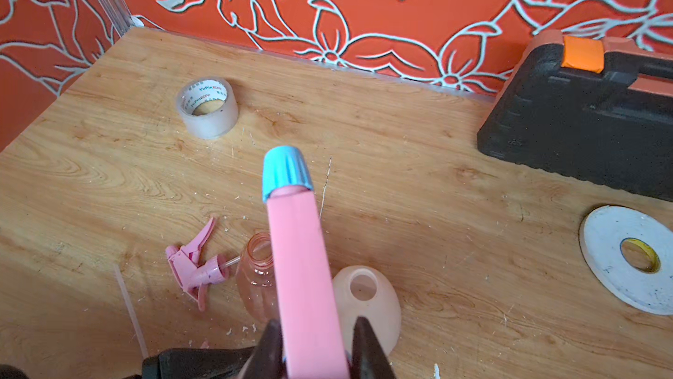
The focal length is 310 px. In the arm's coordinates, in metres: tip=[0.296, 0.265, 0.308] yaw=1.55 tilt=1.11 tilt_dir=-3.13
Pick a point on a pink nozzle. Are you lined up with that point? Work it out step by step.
Pink nozzle: at (195, 267)
Where the gripper would land if lowered vertically: (321, 335)
Offset right in the image ~ -0.171 m
Offset up in the image ~ 0.112 m
Image right, in the arm's axes = (cos(yaw), sin(yaw)) = (cos(1.55), sin(1.55)) = (0.021, 1.000)
Image up, in the arm's axes = (-sin(yaw), cos(yaw)) = (-1.000, 0.021)
Move = offset right * image right + offset up * image up = -0.171 * (0.021, 1.000) + 0.112 * (-1.000, 0.021) = (-0.116, -0.169) m
Target = tip + move = (0.296, 0.265) + (-0.116, -0.169) = (0.180, 0.096) m
Length of the move = sqrt((-0.116)**2 + (-0.169)**2) = 0.205 m
Lined up (within 0.02 m)? 0.205 >= 0.02, so no
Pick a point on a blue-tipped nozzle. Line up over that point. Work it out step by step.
Blue-tipped nozzle: at (301, 252)
Where the gripper would land if lowered vertically: (321, 335)
Offset right in the image ~ -0.005 m
Offset up in the image ~ 0.017 m
Image right, in the arm's axes = (cos(yaw), sin(yaw)) = (cos(1.55), sin(1.55)) = (0.021, 1.000)
Image up, in the arm's axes = (-sin(yaw), cos(yaw)) = (-1.000, 0.021)
Move = offset right * image right + offset up * image up = -0.005 * (0.021, 1.000) + 0.017 * (-1.000, 0.021) = (-0.017, -0.005) m
Target = tip + move = (0.296, 0.265) + (-0.017, -0.005) = (0.279, 0.260) m
Length of the move = sqrt((-0.017)**2 + (-0.005)**2) = 0.018 m
Lined up before the move (within 0.02 m)? 0.018 < 0.02, so yes
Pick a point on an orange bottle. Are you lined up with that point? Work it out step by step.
Orange bottle: at (257, 272)
Where the gripper would land if lowered vertically: (321, 335)
Offset right in the image ~ -0.070 m
Offset up in the image ~ 0.078 m
Image right, in the arm's axes = (cos(yaw), sin(yaw)) = (cos(1.55), sin(1.55)) = (0.021, 1.000)
Image up, in the arm's axes = (-sin(yaw), cos(yaw)) = (-1.000, 0.021)
Move = offset right * image right + offset up * image up = -0.070 * (0.021, 1.000) + 0.078 * (-1.000, 0.021) = (-0.079, -0.068) m
Target = tip + move = (0.296, 0.265) + (-0.079, -0.068) = (0.217, 0.197) m
Length of the move = sqrt((-0.079)**2 + (-0.068)**2) = 0.104 m
Lined up (within 0.02 m)? 0.104 >= 0.02, so no
